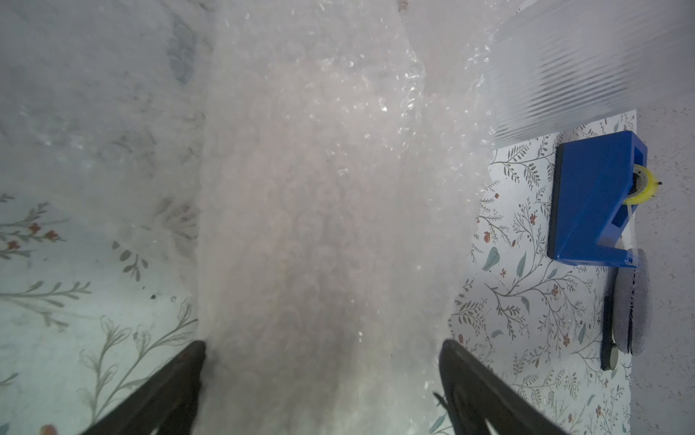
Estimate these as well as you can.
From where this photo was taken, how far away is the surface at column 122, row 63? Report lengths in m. 0.13
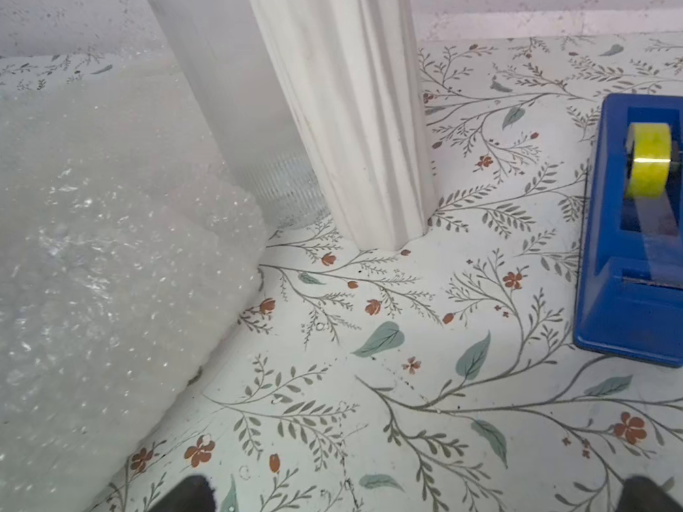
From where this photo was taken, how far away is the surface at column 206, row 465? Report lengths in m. 0.27
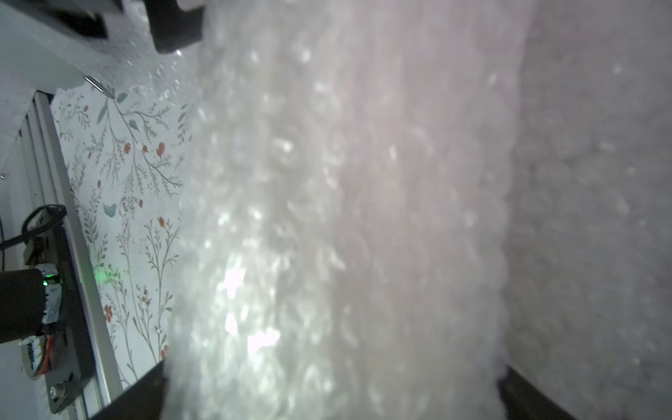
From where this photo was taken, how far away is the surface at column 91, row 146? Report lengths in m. 0.27
